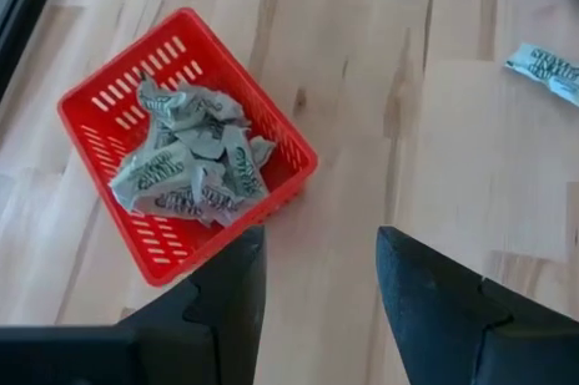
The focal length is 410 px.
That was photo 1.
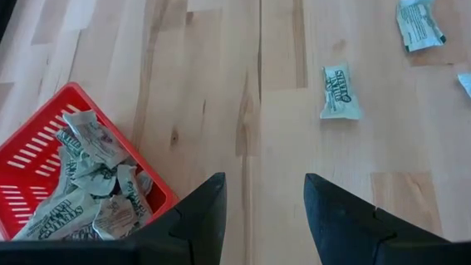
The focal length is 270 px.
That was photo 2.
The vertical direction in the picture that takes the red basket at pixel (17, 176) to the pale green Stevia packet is up.
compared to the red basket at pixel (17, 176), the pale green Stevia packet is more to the right in this shot.
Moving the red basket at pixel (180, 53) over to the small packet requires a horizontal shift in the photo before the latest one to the right.
